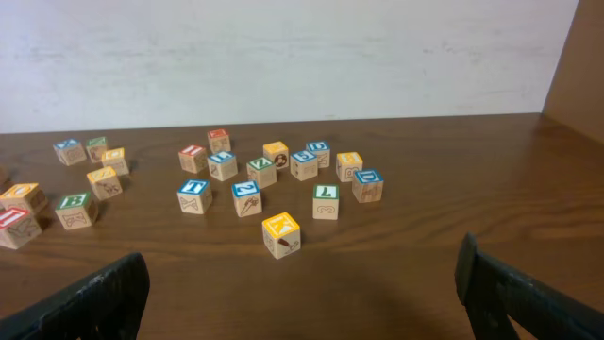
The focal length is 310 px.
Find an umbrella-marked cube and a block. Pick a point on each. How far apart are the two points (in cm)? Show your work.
Umbrella-marked cube: pixel (20, 228), depth: about 32.9 cm
Block: pixel (279, 227), depth: about 30.8 cm
Gap across the image: about 28.3 cm
Depth gap = 32.9 - 30.8 = 2.1 cm
Straight-line distance = sqrt(gap across the image^2 + depth gap^2) = sqrt(28.3^2 + 2.1^2) = 28.4 cm
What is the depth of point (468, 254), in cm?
9.0
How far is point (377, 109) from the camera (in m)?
0.625
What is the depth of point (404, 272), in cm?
29.5
